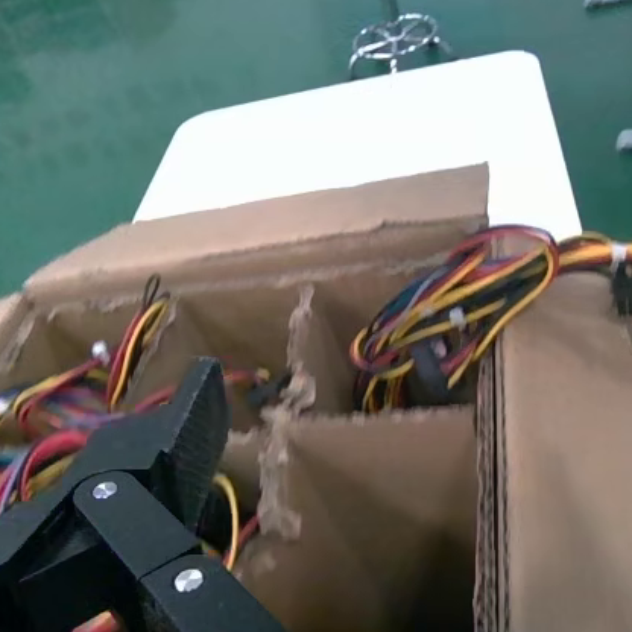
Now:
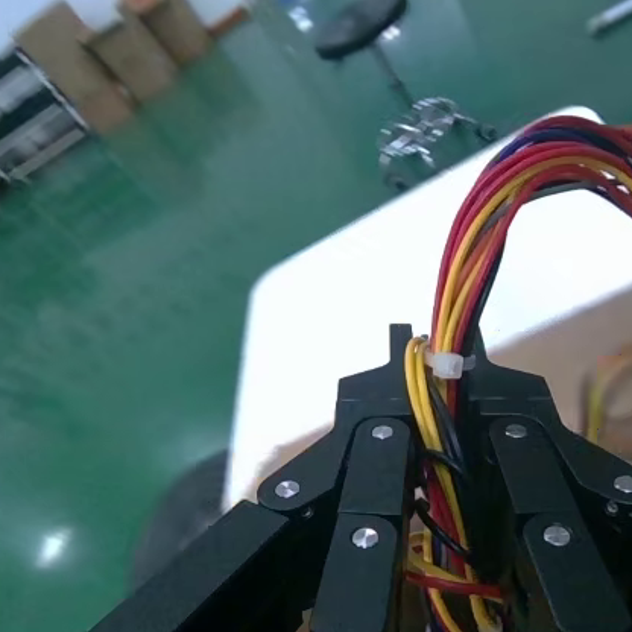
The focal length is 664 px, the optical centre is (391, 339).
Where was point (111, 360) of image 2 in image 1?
[20, 172]
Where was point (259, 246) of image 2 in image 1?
[204, 106]
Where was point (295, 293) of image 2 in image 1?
[215, 141]
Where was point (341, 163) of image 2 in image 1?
[311, 50]
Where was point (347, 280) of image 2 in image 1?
[266, 142]
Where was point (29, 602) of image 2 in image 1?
out of view
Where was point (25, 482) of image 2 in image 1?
out of view
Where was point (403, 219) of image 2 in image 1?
[336, 103]
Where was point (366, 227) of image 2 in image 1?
[301, 100]
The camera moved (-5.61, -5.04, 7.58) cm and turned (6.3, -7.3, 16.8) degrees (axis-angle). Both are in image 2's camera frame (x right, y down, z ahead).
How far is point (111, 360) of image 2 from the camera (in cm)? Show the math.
In image 1: (20, 172)
Lens distortion: small
Without the rotation = (20, 172) rotated by (-6.3, 7.3, -16.8) degrees = (108, 348)
Parallax in y = 348 - 360 = -12 px
Pixels from centre = 348 - 339 = 9 px
Depth = (focal length · move down - pixels from centre · move ahead) / parallax = (664 · (-5.04) - 9 · 7.58) / (-12) = (-3346.56 - 68.22) / (-12) = -3414.78 / (-12) = 284.6 cm
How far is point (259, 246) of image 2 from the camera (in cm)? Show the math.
In image 1: (204, 106)
Lens distortion: small
Without the rotation = (204, 106) rotated by (-6.3, 7.3, -16.8) degrees = (250, 238)
Parallax in x = 250 - 259 = -9 px, too small to triangulate
Depth by eye ≈ 289.4 cm
